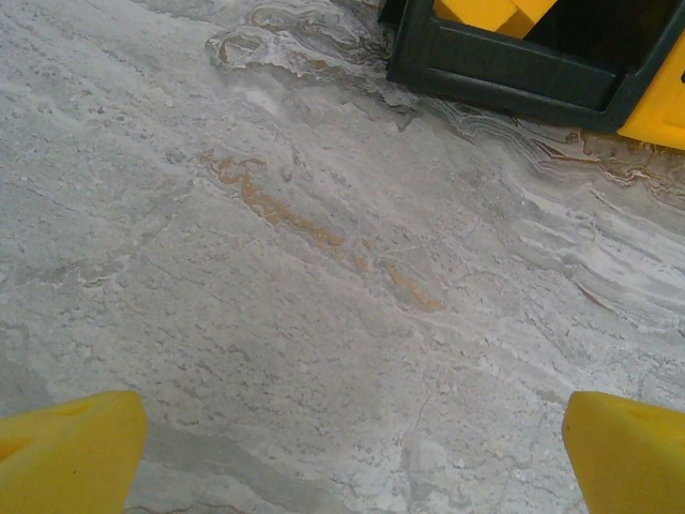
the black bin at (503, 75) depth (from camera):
7.3 inches
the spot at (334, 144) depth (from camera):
7.8 inches
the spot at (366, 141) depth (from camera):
7.9 inches
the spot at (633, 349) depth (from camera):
8.2 inches
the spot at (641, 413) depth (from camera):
3.1 inches
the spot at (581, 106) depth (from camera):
7.7 inches
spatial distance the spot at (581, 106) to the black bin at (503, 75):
1.7 inches
